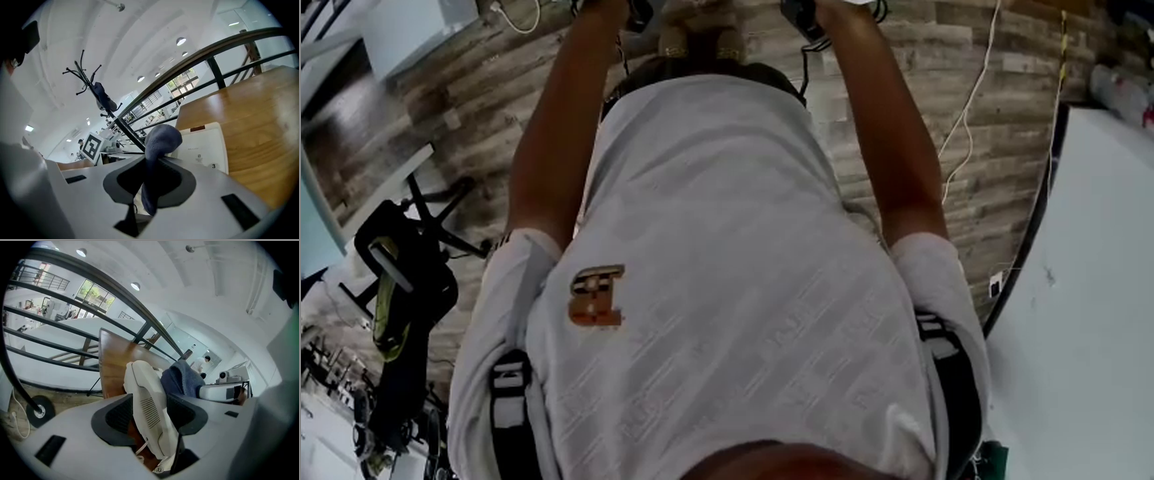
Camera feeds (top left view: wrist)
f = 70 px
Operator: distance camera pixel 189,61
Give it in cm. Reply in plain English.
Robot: The depth of pixel 189,61 is 36.7 cm.
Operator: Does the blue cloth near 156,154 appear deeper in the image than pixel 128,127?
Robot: No.
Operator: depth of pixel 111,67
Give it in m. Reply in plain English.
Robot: In this image, the depth of pixel 111,67 is roughly 3.334 m.
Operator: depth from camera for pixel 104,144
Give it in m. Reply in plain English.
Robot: The distance from the camera to pixel 104,144 is 0.161 m.
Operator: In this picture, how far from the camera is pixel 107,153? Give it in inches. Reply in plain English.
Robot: Measured from the camera, pixel 107,153 is 5.8 in away.
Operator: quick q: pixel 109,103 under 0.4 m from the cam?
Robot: No.
